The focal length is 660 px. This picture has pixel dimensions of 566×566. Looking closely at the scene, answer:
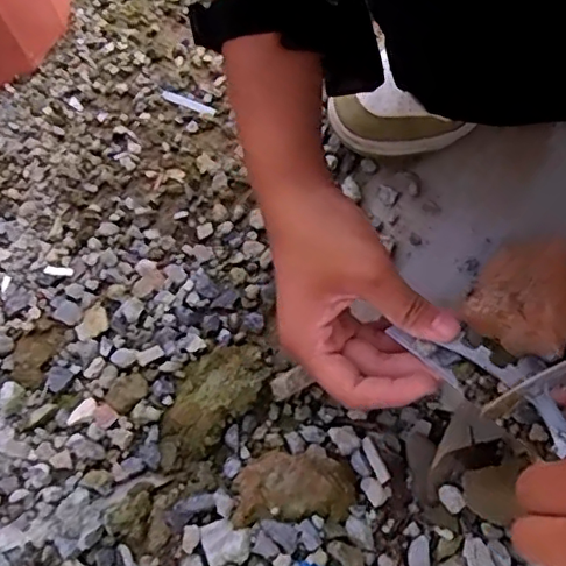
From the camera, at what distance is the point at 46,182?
1.798ft

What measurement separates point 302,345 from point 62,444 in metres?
0.200

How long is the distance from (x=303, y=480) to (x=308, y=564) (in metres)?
0.044

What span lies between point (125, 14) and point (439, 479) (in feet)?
1.637

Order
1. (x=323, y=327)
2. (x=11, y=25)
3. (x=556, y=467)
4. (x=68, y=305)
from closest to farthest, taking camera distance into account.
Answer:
(x=556, y=467), (x=323, y=327), (x=68, y=305), (x=11, y=25)

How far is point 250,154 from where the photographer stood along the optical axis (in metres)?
0.343

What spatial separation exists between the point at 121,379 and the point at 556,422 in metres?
0.292

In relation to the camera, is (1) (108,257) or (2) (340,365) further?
(1) (108,257)

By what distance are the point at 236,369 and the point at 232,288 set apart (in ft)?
0.259

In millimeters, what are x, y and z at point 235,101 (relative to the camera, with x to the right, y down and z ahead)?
(-24, -93, 340)

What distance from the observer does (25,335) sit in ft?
1.612

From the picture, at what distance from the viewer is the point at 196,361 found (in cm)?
46.8

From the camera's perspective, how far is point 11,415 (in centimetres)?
45.6

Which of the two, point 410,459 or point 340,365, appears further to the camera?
point 410,459

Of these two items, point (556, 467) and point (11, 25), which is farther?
point (11, 25)

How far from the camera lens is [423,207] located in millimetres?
503

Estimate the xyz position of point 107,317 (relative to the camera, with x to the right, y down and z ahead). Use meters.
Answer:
(-0.127, 0.025, 0.489)

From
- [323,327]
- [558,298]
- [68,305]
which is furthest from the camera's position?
[68,305]

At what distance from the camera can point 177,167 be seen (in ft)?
1.789

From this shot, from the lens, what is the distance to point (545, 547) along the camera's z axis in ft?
0.859

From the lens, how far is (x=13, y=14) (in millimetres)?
557

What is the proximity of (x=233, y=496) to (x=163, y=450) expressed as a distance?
58 millimetres

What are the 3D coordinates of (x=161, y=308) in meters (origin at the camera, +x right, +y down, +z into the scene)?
(-0.089, 0.018, 0.491)
